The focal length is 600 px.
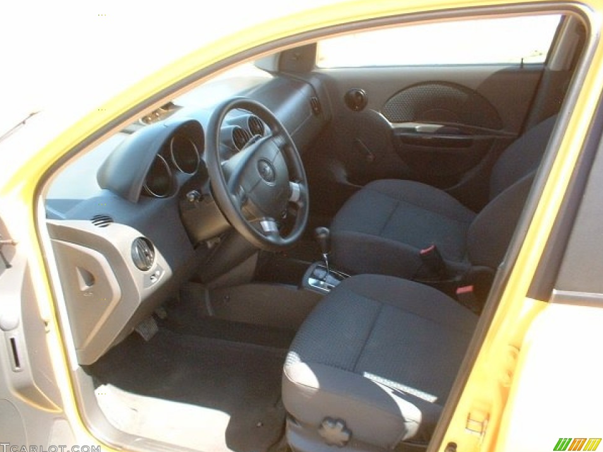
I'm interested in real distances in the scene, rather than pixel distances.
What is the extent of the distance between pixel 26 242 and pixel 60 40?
2.05m

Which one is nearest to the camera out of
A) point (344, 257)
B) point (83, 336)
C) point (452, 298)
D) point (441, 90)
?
point (83, 336)

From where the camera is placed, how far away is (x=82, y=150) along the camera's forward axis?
1264 mm

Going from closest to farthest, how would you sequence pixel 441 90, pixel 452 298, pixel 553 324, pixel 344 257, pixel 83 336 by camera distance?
pixel 553 324, pixel 83 336, pixel 452 298, pixel 344 257, pixel 441 90

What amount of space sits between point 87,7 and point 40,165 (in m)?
1.72

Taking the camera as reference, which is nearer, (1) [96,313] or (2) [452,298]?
(1) [96,313]

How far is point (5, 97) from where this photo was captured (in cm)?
256

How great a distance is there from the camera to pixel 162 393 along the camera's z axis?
205cm

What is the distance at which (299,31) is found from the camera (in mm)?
1120

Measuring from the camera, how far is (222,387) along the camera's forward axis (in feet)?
6.90

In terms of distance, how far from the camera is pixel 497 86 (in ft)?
9.81

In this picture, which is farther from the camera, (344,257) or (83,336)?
(344,257)

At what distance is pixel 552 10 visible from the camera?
1.01 m

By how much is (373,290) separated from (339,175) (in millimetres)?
1518

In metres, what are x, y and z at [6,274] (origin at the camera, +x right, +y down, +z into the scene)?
(-0.66, 0.11, 1.33)

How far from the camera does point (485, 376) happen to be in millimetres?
1091

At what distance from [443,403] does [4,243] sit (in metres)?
1.10

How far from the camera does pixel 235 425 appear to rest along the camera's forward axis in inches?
75.8

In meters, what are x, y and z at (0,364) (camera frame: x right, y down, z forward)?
(-0.69, 0.32, 1.36)

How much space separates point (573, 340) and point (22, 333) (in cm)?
115

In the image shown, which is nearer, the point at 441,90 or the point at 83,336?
the point at 83,336

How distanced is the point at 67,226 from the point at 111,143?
0.66 m

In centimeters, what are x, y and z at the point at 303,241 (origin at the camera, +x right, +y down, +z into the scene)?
(1, 8, 297)
